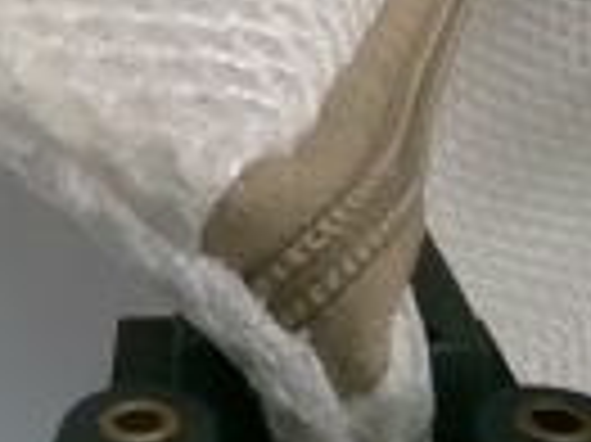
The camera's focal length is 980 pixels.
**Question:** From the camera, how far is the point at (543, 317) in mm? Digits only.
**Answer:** 148

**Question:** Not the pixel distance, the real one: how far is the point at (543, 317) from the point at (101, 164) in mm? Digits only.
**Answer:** 94

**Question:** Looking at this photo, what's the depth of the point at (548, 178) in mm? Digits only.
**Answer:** 167

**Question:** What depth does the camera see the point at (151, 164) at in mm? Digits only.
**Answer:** 71

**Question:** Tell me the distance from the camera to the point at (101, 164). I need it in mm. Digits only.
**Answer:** 71

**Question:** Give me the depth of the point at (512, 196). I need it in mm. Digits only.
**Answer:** 160

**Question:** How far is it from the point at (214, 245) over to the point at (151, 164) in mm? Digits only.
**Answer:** 7

